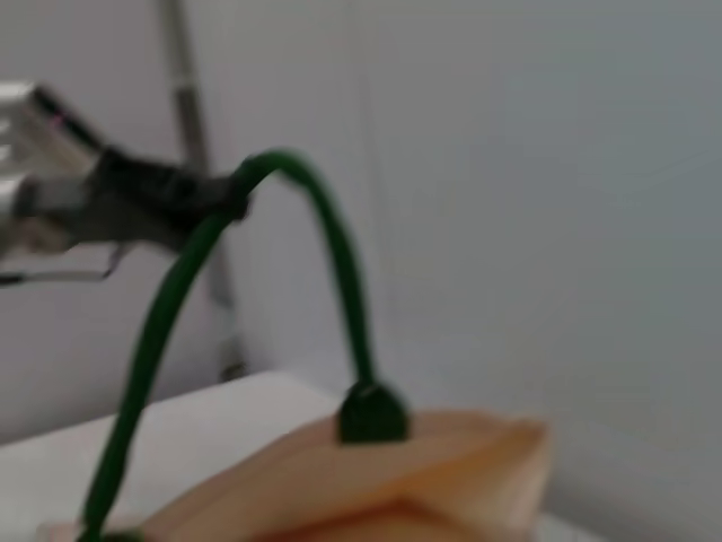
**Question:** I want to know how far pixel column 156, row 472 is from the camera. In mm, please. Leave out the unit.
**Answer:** 667

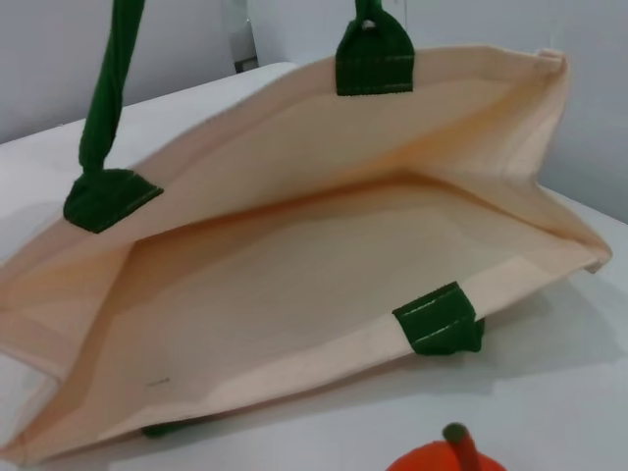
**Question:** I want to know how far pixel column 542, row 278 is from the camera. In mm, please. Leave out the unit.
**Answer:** 308

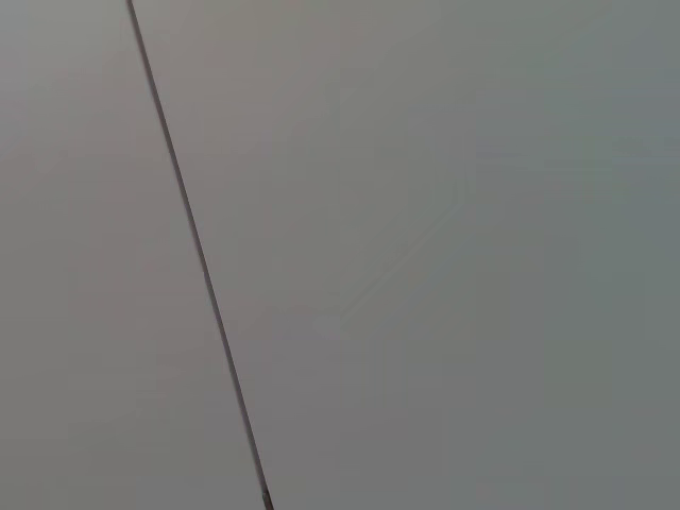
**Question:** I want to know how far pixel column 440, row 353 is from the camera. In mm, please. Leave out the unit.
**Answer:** 359

